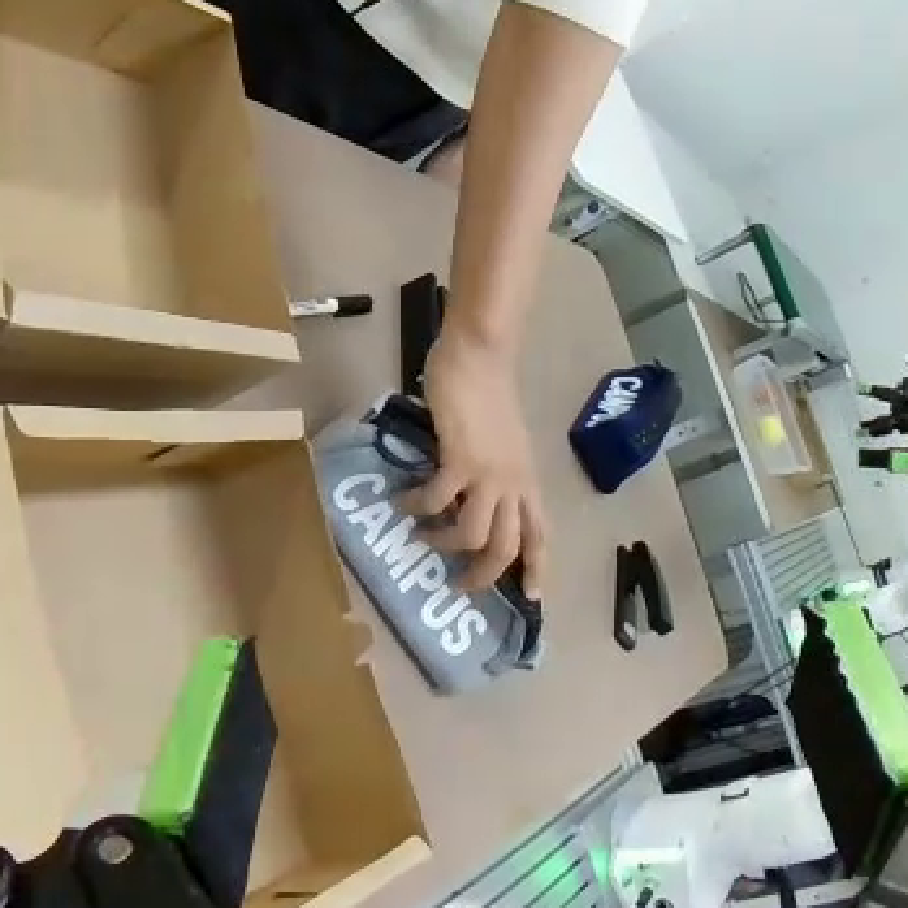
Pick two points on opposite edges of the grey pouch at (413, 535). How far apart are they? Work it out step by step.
Actual span ≈ 21.0 cm
Edges: (348, 422), (493, 674)
Span in pixels = √((493 - 348)² + (674 - 422)²) = 291 px
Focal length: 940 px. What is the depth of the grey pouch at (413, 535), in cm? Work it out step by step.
Depth = focal length × actual span / span in pixels = 940 × 21.0 / 291 = 67.8 cm
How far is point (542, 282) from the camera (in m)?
1.096
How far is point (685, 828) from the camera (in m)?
0.984
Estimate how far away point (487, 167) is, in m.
0.574
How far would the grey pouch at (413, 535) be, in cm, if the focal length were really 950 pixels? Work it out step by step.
Depth = focal length × actual span / span in pixels = 950 × 21.0 / 291 = 68.6 cm
